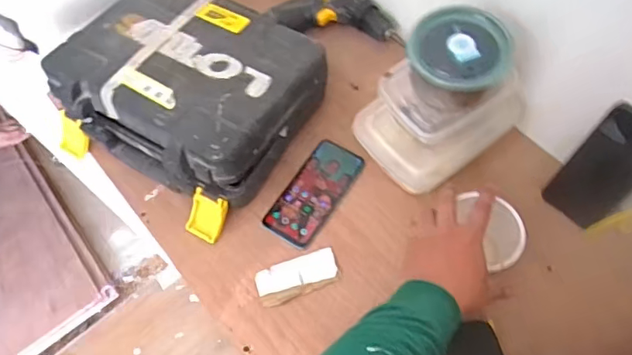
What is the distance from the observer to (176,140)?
1.991ft

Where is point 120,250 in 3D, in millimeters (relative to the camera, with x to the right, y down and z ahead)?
(-629, 235, 1601)

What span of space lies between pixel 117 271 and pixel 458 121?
128.4 centimetres

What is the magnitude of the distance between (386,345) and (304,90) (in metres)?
0.397

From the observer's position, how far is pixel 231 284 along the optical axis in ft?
2.173

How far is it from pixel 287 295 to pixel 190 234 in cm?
15.8

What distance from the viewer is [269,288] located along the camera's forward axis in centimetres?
65.1

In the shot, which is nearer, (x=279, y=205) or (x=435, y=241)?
(x=435, y=241)

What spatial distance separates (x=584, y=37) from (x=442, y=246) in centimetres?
31.1

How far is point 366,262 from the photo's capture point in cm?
66.2

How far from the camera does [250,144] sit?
625mm

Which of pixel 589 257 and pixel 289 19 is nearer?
pixel 589 257

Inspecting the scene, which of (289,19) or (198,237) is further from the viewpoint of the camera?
(289,19)

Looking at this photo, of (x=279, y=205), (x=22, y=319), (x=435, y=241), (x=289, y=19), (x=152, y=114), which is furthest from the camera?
(x=22, y=319)

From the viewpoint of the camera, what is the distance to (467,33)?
0.569m

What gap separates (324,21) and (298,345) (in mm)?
510

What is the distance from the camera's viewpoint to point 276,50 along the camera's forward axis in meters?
0.693

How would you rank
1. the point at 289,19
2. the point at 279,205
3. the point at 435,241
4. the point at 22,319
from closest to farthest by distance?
the point at 435,241
the point at 279,205
the point at 289,19
the point at 22,319

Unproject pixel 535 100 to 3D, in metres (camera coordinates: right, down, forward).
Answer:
(0.302, -0.105, 0.699)

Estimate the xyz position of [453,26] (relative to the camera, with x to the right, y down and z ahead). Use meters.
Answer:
(0.155, -0.170, 0.578)

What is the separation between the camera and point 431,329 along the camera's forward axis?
16.33 inches

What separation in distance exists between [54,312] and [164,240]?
0.945 metres

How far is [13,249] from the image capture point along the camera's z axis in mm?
1454
